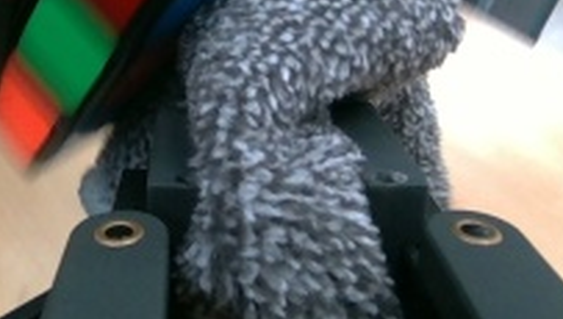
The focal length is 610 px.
Question: What is the depth value of the bunched grey cloth @ 298,145? Give it in centimetres. Tell me briefly.
Answer: Roughly 8.0 cm.

Question: Please determine how far apart the spot at 361,140 and the spot at 409,76 are. Give it in centimetres. Tell me briefly.
Answer: That's roughly 1.8 cm.

Question: I'd like the distance from the camera to the spot at 226,209. Give it in centimetres. Tell me briefly.
Answer: Maybe 7.3 cm.

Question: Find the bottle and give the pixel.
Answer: I don't see any bottle in this image.

